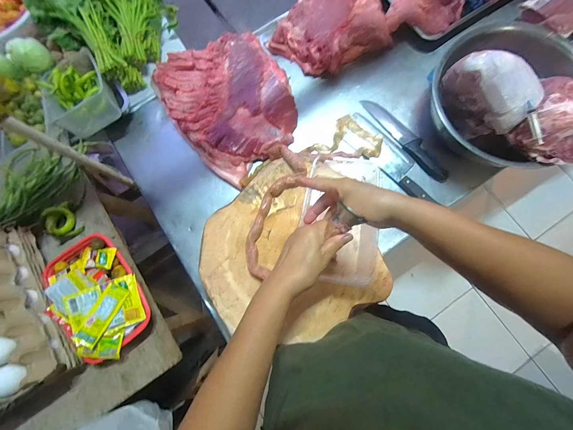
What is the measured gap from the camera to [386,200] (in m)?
0.321

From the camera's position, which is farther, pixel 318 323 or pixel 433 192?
pixel 433 192

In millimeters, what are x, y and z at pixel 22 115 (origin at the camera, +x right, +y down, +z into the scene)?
(-696, -263, 668)

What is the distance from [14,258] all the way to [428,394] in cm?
66.6

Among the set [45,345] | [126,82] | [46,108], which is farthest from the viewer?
[126,82]

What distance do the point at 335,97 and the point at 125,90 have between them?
60.9 cm

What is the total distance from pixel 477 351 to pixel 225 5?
2.428 metres

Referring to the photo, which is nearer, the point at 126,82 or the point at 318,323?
the point at 318,323

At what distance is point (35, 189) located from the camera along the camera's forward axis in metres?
0.536

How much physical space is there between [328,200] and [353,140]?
0.387 m

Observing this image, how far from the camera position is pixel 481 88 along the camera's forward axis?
1.746ft

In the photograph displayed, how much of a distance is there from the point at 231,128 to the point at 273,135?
11.6 cm

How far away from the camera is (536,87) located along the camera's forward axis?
544 millimetres

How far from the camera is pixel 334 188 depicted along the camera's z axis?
0.363 m

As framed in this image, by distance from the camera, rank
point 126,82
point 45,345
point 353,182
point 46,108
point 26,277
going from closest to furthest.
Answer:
point 353,182 < point 45,345 < point 26,277 < point 46,108 < point 126,82

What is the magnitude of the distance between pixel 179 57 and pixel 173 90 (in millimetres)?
100

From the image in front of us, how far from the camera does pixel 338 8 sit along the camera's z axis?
71.8 cm

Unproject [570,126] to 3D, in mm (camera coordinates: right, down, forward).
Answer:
(554, -173, 493)

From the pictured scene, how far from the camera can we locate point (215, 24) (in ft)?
5.673

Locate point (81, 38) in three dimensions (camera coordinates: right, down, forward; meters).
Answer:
(-0.574, -0.494, 0.708)

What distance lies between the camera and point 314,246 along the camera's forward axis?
0.335m

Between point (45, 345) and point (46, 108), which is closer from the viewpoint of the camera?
point (45, 345)

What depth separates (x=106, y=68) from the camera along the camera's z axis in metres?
0.684
